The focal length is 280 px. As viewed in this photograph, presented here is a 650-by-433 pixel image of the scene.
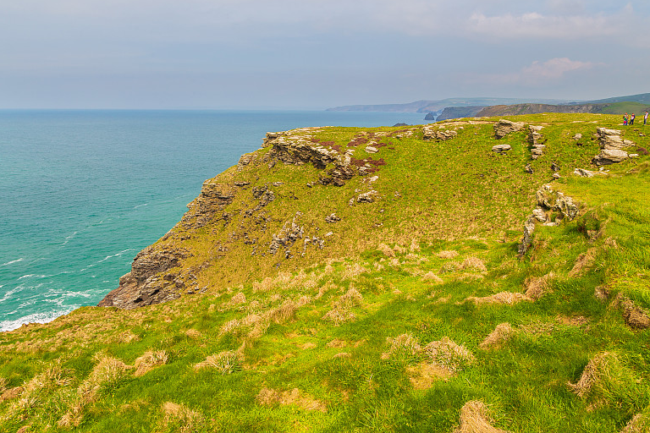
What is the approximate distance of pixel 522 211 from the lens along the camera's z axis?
37.0 m

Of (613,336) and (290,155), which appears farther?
(290,155)

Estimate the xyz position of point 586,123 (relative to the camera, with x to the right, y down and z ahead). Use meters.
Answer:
(48.71, -17.44, 51.85)

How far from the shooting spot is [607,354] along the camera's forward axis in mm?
7651

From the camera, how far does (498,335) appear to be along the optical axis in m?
10.3

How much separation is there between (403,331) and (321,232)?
33.9 metres

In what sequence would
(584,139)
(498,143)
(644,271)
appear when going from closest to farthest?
(644,271) → (584,139) → (498,143)

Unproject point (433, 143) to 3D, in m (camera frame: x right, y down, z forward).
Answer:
(23.55, -15.93, 60.03)

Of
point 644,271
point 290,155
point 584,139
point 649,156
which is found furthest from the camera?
point 290,155

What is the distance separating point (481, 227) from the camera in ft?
120

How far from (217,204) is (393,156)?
128ft

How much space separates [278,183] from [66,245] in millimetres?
57608

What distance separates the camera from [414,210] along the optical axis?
146ft

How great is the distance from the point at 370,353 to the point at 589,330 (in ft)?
24.2

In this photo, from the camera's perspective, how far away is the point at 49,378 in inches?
466

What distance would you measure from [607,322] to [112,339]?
24.1 m

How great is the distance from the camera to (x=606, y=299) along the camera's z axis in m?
9.96

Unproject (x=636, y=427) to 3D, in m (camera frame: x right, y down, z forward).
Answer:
(6.50, 4.40, 5.86)

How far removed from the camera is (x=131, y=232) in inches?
3059

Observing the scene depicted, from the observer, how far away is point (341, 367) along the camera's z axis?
10360 millimetres

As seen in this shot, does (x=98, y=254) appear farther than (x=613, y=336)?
Yes

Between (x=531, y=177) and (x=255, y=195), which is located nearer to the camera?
(x=531, y=177)

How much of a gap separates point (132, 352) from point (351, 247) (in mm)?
30495
